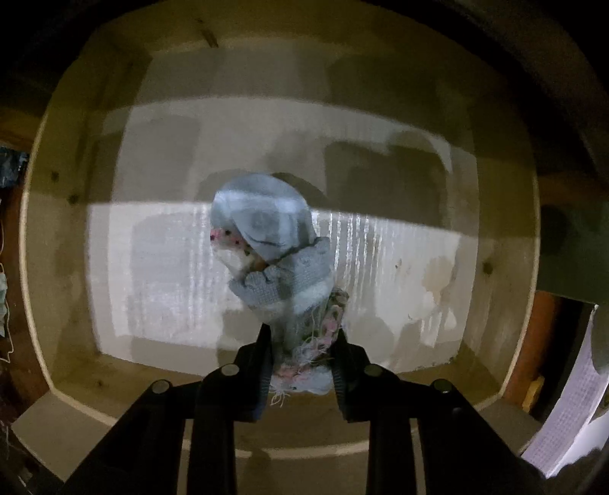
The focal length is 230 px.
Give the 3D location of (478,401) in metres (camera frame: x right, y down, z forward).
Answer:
(0.146, 0.114, 0.125)

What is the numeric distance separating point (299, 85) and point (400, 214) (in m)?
0.125

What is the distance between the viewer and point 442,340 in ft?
0.590

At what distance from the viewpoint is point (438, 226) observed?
0.166 m

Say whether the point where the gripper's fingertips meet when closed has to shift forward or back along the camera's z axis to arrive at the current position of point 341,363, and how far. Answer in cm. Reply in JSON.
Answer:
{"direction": "back", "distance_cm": 4.9}

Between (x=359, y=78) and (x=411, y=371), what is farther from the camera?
(x=411, y=371)

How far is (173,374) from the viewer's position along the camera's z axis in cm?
14.9

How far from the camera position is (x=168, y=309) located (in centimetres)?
14.7

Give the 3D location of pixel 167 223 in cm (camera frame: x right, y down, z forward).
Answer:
(-9.2, -2.7, 14.0)

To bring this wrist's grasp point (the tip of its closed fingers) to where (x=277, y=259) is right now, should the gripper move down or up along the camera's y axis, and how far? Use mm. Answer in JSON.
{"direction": "up", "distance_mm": 36}

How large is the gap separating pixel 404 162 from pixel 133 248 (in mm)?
213

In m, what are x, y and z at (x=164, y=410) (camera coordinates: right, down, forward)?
(-0.040, 0.044, 0.050)

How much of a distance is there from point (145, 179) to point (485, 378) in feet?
1.100

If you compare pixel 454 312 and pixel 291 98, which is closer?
pixel 291 98

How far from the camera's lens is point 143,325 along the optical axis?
0.145 m

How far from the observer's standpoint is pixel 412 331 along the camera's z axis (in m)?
0.174

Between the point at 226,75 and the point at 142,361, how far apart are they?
238 mm

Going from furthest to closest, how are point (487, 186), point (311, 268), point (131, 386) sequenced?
point (487, 186), point (131, 386), point (311, 268)

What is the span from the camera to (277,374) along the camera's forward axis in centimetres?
9.8

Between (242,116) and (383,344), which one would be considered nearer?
(242,116)

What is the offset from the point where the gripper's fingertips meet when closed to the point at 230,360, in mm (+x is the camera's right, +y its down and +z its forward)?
(-52, 38, 28)

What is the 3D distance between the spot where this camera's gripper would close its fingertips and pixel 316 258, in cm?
5.3

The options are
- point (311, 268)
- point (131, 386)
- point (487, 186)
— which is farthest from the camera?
point (487, 186)

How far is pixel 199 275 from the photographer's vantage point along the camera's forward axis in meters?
0.148

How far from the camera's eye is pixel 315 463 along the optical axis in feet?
0.334

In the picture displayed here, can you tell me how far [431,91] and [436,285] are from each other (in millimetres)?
183

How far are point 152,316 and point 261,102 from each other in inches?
6.94
